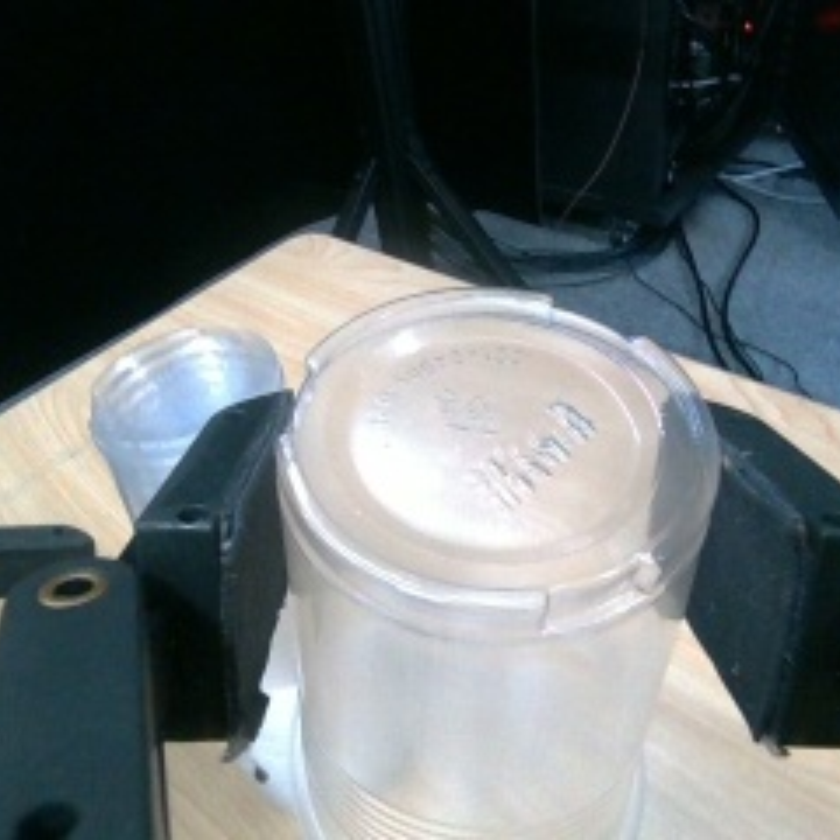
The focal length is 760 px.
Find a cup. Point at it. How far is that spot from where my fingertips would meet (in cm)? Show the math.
Where the fingertips would meet: at (461, 463), depth ≈ 11.2 cm
Cup: at (197, 369), depth ≈ 19.7 cm
Forward = object depth − fingertip depth = 19.7 − 11.2 = 8.5 cm
Right of the fingertips ≈ -6.1 cm
Down from the fingertips ≈ -1.9 cm
Distance = √(forward² + right² + down²) = √(8.5² + (-6.1)² + (-1.9)²) = 10.6 cm
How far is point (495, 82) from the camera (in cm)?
147.7
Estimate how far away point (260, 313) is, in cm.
56.1
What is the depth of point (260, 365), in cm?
19.5
